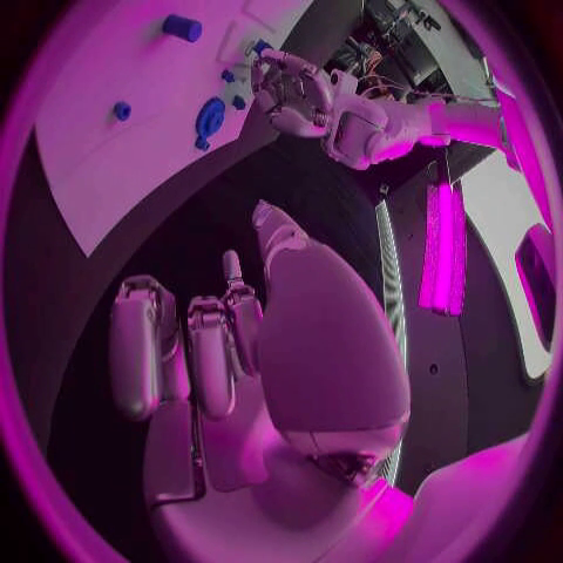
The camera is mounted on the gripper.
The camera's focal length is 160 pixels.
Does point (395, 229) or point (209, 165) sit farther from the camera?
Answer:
I'd go with point (395, 229).
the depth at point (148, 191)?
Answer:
That's 7.4 inches.
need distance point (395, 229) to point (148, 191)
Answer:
Straight line: 100.7 inches.
